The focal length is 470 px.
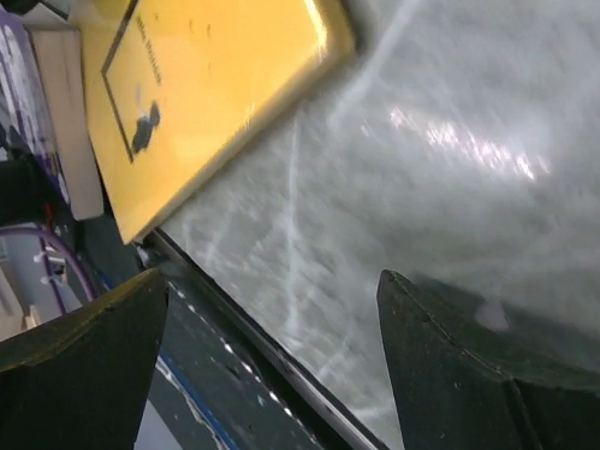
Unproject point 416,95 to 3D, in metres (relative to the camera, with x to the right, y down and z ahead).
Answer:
(0.034, -0.037, 0.138)

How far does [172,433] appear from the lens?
1.072 feet

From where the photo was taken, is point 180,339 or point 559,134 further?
point 180,339

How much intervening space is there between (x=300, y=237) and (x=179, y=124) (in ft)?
0.257

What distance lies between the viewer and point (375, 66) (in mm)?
146

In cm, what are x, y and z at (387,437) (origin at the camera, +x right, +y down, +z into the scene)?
(3.2, 7.8, 17.5)

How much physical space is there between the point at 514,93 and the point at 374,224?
6.0 cm

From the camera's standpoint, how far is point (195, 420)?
293 mm

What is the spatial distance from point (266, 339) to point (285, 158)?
0.297 feet

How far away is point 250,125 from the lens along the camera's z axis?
0.176 m

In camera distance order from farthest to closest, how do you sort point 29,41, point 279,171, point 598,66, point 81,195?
point 81,195
point 29,41
point 279,171
point 598,66

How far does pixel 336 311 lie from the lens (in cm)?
18.2

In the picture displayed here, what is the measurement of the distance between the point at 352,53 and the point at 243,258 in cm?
11.0

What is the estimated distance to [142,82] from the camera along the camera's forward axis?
0.233 metres

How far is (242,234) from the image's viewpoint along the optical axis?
221mm

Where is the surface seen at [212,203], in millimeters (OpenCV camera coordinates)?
(-44, -11, 236)

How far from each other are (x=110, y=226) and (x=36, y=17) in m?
0.146

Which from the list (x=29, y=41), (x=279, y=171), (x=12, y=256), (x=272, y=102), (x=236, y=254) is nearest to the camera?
(x=272, y=102)

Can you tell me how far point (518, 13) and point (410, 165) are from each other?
0.160 feet

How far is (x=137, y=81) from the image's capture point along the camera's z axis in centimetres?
23.8

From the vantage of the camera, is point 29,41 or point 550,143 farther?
point 29,41

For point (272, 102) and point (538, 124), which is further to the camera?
point (272, 102)

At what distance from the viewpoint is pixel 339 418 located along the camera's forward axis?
195 mm
